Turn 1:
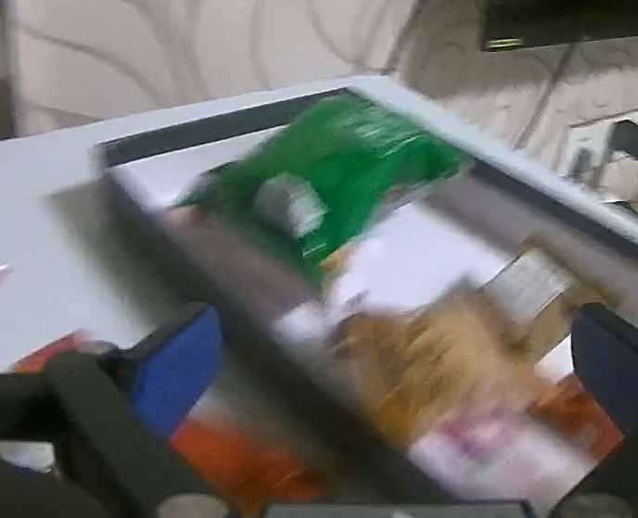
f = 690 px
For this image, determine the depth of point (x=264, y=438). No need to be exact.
~0.24 metres

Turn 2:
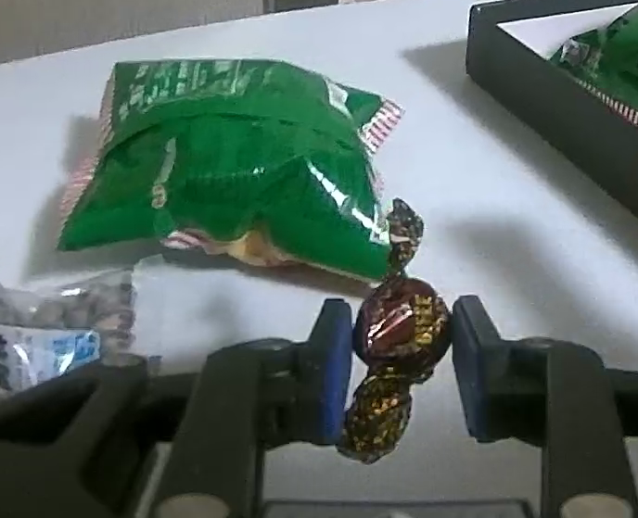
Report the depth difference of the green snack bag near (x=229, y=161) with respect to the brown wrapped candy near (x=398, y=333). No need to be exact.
~0.09 metres

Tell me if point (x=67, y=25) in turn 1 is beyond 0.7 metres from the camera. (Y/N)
N

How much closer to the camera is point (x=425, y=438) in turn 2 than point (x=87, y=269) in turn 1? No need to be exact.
0.11 metres

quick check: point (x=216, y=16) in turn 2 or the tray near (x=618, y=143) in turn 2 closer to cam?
the tray near (x=618, y=143) in turn 2

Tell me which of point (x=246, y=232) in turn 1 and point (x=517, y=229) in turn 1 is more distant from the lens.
point (x=517, y=229) in turn 1

